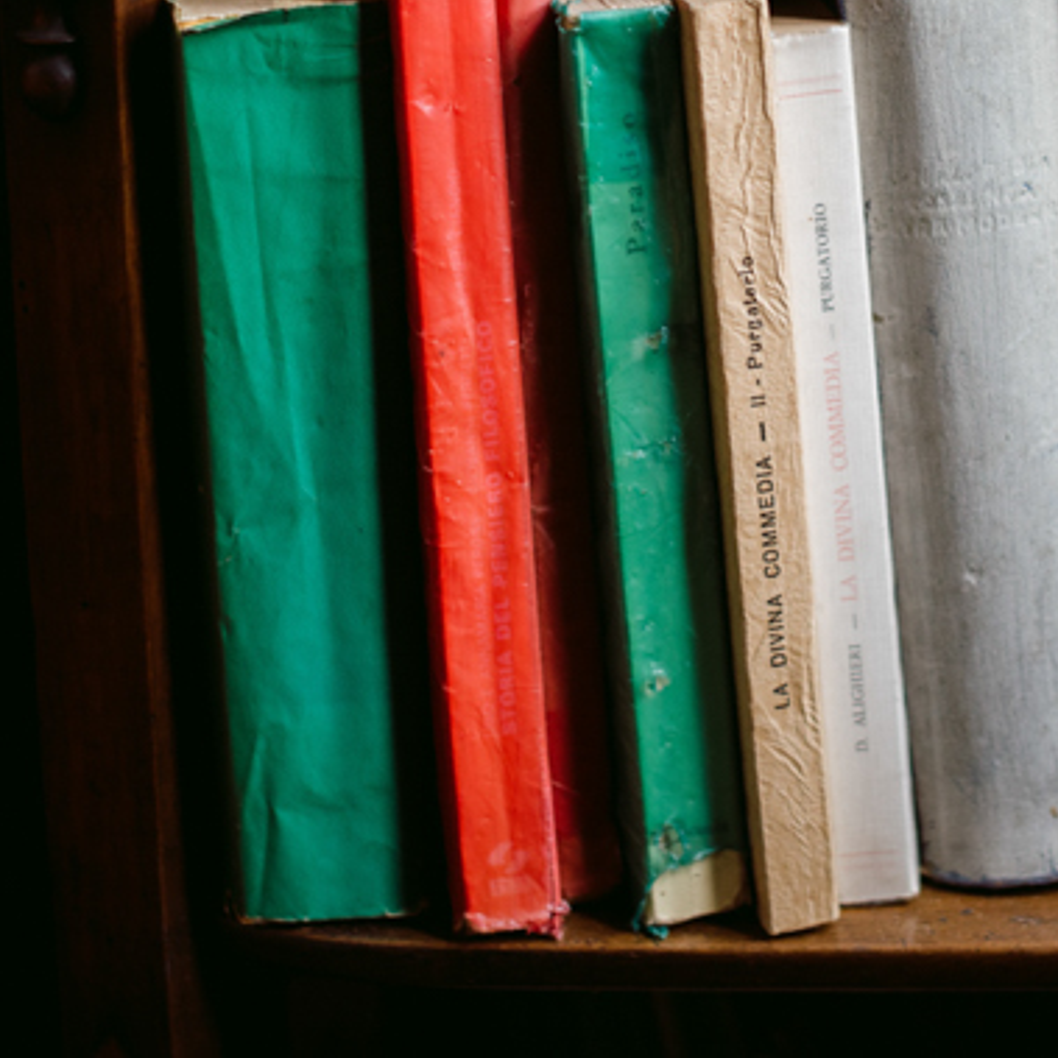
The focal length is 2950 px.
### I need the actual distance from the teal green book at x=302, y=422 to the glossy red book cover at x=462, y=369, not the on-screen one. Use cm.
Around 3.4 cm

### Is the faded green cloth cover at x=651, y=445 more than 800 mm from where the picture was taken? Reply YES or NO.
NO

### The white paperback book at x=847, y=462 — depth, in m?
Around 0.607 m

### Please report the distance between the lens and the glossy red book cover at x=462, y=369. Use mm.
Around 590 mm

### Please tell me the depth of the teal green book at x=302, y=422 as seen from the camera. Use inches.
Around 23.3 in

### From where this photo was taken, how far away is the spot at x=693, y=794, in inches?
Around 23.9 in

